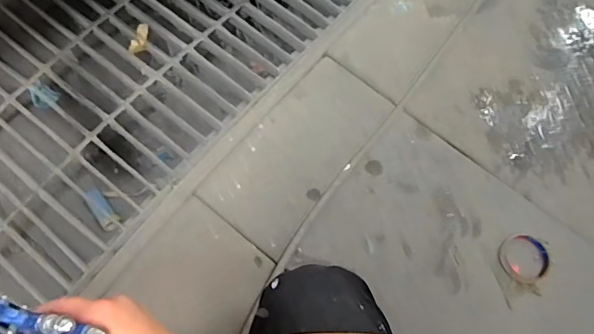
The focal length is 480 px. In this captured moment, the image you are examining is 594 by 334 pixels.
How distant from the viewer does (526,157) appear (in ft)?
3.063

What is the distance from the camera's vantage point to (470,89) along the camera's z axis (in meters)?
1.004

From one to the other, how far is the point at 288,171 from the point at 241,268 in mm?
196

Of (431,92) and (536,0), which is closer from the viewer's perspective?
(431,92)

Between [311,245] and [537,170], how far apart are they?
1.515 ft

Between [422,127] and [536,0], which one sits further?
[536,0]

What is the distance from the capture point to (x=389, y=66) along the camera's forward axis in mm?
1003

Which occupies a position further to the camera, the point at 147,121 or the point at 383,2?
the point at 383,2

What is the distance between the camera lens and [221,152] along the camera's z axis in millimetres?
904

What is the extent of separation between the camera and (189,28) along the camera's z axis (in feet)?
3.370

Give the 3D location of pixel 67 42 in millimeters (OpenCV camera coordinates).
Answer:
(-480, -261, 1004)

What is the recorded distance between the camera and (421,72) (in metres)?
1.004

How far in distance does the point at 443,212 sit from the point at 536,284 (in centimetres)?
19.2

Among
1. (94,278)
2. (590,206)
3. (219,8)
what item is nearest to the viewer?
(94,278)

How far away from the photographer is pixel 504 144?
956 mm

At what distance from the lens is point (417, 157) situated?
91.9 cm

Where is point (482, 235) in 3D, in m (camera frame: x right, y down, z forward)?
(0.332, 0.123, 0.861)

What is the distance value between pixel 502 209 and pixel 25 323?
2.567 ft

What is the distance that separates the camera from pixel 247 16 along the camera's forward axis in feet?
3.541

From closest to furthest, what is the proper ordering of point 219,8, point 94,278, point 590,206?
1. point 94,278
2. point 590,206
3. point 219,8

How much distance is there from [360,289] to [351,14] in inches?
28.11

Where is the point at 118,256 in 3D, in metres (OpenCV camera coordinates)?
(-0.304, 0.152, 0.821)

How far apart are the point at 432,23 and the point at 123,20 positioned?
26.61 inches
